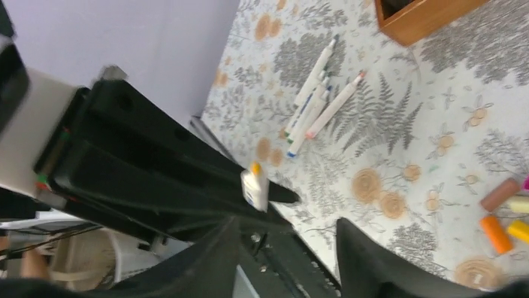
[request] Would the centre of the photo get closer to the brownish cap at (508, 188) if the brownish cap at (508, 188) were nudged slightly leftward?
[reply] yes
[request] If a vertical line through the gripper splits the frame and I delete the piece holding the brownish cap at (508, 188), is it the right or left piece that gets deleted?
[reply] right
